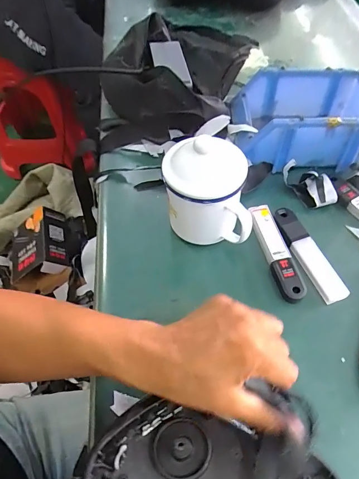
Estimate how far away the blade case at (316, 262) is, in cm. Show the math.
Endpoints: (277, 209), (340, 301)
True span ≈ 12.5 cm
Span in the image = √((340 - 277)² + (301 - 209)²) = 112 px
Focal length ≈ 350 px
Depth = focal length · true span / span in the image = 350 · 12.5 / 112 = 39.1 cm
